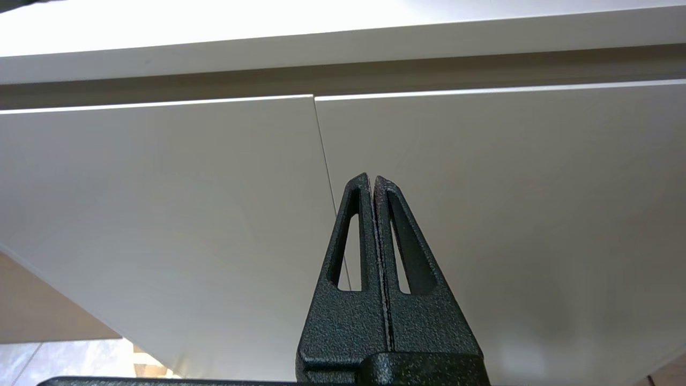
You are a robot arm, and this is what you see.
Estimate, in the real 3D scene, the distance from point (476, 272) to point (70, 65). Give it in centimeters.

47.5 cm

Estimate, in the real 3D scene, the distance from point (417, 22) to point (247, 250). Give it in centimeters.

33.9 cm

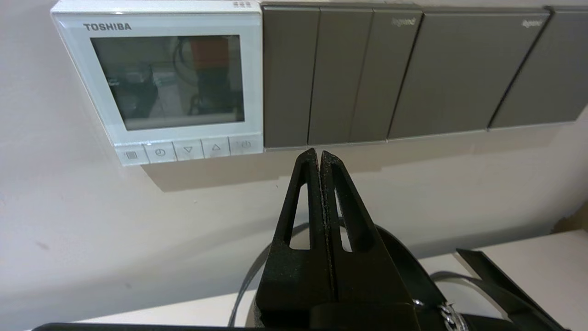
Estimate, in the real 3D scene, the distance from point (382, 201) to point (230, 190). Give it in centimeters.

15.1 cm

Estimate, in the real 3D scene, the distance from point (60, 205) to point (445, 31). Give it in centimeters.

27.9 cm

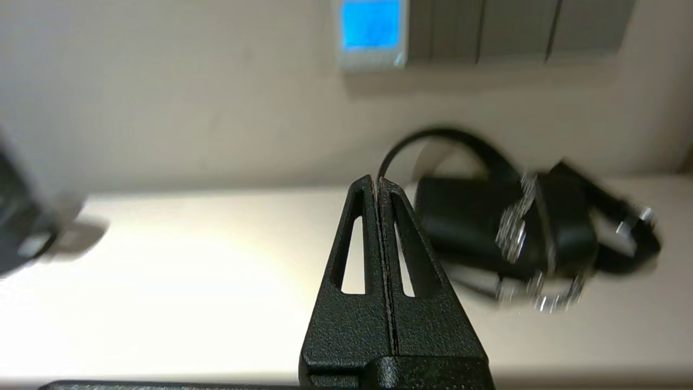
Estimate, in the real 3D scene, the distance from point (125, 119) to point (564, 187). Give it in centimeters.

58.1 cm

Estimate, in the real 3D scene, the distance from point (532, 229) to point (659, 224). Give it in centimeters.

20.4 cm

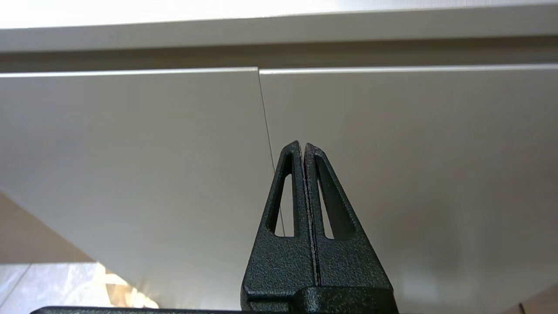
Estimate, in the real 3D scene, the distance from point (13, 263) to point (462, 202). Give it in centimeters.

172.9 cm

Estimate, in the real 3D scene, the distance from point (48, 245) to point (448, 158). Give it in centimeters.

141.4 cm

